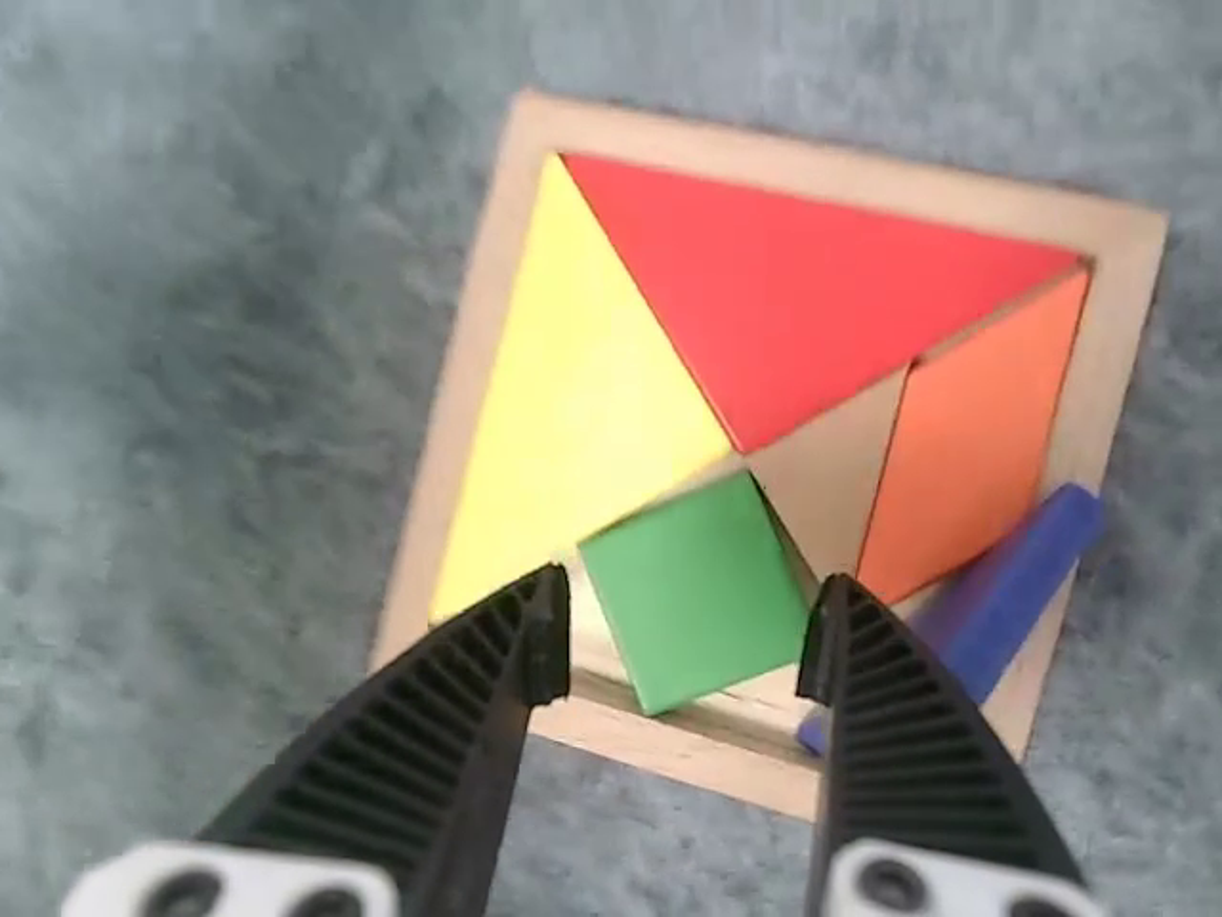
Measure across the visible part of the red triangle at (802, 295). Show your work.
True span ~ 4.6 cm
Edges: (776, 438), (820, 201)
Span in pixels = sqrt((820 - 776)**2 + (438 - 201)**2) = 241 px
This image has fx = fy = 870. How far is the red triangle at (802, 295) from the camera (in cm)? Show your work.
Distance = focal length * true span / span in pixels = 870 * 4.6 / 241 = 16.6 cm
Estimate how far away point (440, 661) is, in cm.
10.5
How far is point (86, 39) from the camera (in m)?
0.211
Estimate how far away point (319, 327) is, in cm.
19.5
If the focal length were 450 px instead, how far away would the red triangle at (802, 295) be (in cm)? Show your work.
Distance = focal length * true span / span in pixels = 450 * 4.6 / 241 = 8.6 cm
